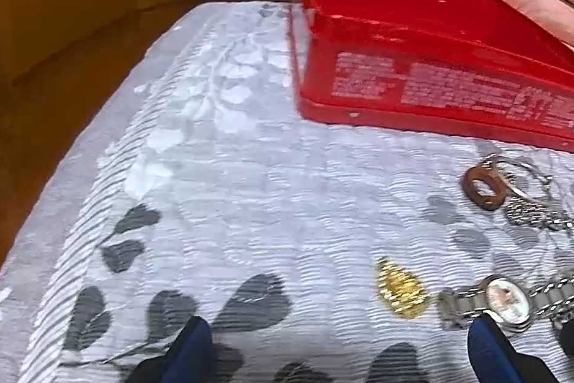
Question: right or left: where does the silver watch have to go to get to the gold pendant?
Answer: Left

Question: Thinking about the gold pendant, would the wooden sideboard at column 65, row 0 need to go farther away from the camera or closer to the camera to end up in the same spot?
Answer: Closer

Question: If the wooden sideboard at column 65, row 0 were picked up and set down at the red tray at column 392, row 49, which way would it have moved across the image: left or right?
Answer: Right

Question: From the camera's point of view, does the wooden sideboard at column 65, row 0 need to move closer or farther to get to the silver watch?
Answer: Closer

